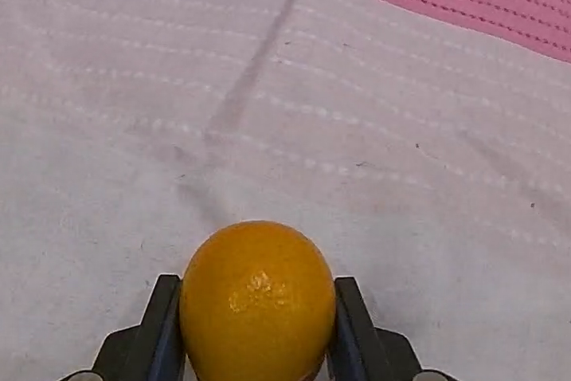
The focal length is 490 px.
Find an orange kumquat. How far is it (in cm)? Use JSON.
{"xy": [258, 309], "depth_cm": 9.2}
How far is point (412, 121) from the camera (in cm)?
17.0
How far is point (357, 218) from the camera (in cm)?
14.1
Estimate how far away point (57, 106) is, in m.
0.170
